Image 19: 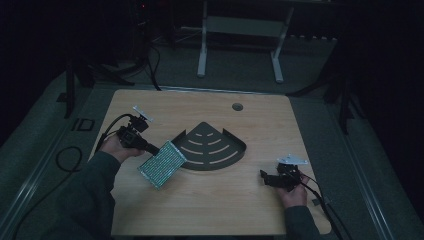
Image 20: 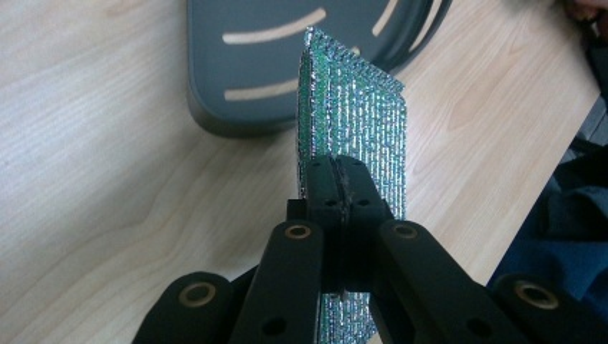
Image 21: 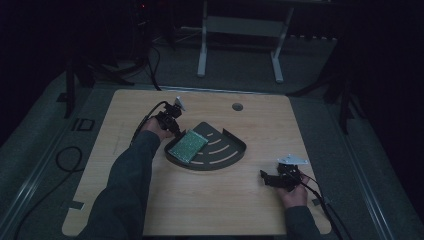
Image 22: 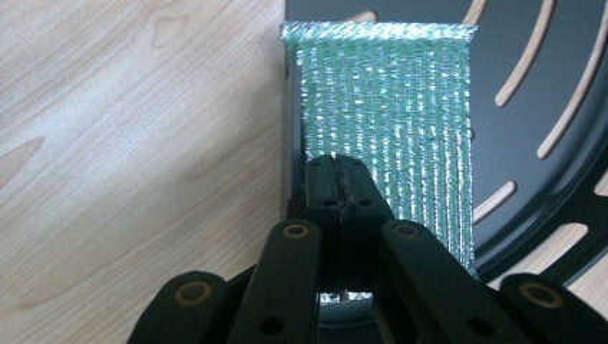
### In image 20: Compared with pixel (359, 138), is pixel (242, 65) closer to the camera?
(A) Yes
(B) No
B

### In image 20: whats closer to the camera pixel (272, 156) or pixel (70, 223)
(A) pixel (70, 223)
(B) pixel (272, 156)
A

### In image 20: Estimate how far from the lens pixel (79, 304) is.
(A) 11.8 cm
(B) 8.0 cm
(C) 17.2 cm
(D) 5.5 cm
C

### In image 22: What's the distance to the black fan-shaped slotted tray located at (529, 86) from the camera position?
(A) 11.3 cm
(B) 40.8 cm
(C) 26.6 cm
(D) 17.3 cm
D

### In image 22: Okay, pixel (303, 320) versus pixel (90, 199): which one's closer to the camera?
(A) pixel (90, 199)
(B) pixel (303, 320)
B

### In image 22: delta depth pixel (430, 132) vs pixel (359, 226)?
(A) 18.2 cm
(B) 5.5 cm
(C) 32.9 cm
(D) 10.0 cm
B

